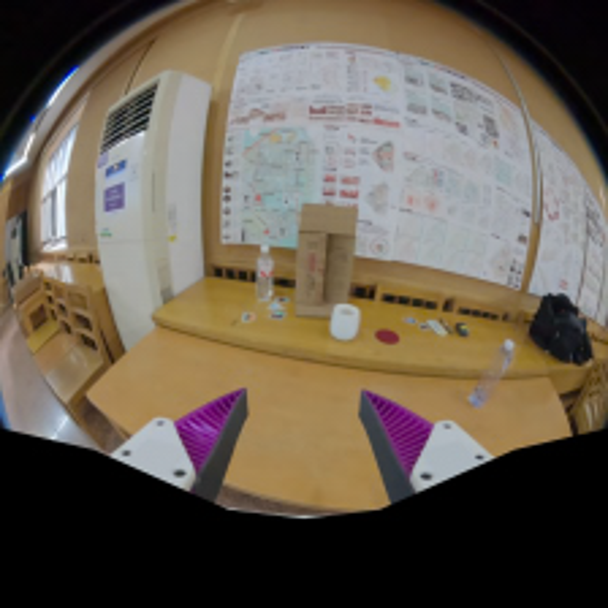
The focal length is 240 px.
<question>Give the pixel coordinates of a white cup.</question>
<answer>(346, 321)</answer>
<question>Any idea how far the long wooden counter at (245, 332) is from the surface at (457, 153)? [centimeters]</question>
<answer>Taking depth into account, the long wooden counter at (245, 332) and the surface at (457, 153) are 118.9 cm apart.</answer>
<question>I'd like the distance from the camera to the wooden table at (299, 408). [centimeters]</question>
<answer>The image puts the wooden table at (299, 408) at a depth of 56.2 cm.</answer>
